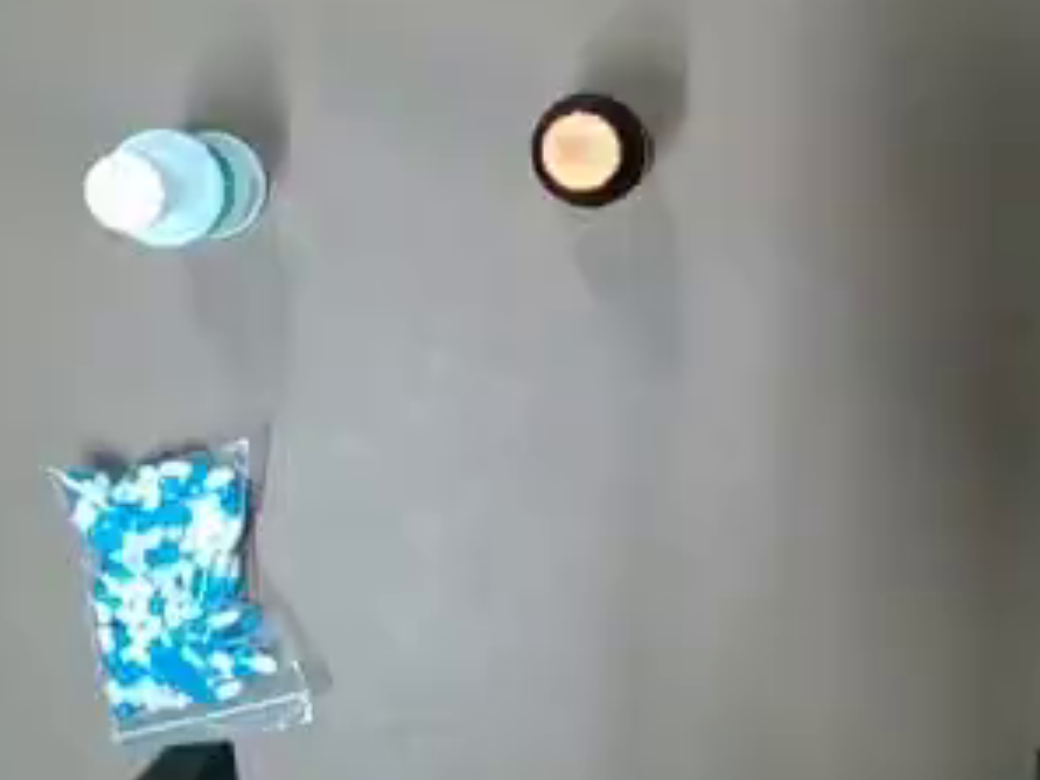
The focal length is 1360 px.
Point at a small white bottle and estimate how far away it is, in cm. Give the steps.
Pixel: (169, 187)
Edge pixels: (175, 131), (175, 246)
Size in the image = 246 - 131 = 115 px
Physical size ≈ 4.5 cm
Distance from the camera = focal length × physical size / size in the image = 1360 × 4.5 / 115 = 53.2 cm
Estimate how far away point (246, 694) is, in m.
0.623
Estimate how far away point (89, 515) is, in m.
0.605
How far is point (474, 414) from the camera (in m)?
0.613
